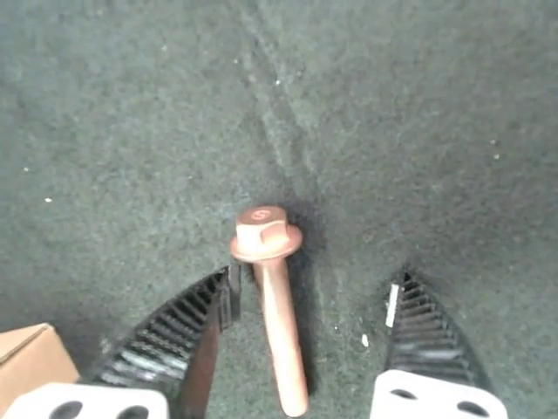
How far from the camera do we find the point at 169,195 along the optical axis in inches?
5.50

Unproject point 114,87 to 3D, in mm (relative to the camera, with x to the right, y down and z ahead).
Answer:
(-50, -37, 128)

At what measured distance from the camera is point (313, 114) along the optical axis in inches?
4.71

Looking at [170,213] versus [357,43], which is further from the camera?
[170,213]

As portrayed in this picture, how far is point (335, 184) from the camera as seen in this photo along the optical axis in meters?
0.127

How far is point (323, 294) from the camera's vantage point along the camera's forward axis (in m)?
0.143

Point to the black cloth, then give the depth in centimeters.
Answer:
(132, 131), 13.3 centimeters

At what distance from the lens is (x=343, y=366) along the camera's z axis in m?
0.153

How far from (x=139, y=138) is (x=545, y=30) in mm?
121

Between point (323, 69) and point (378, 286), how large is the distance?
7.5 cm

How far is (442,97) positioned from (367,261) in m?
0.057

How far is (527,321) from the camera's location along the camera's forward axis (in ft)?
0.437

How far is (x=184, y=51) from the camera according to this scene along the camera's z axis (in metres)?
0.120

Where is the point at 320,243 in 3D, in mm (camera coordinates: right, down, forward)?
(17, 14, 135)

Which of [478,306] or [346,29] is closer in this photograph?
[346,29]

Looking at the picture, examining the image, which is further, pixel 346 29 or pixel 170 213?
pixel 170 213

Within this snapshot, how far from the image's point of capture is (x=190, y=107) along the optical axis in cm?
12.7

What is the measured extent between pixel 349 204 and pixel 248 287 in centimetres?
5.0
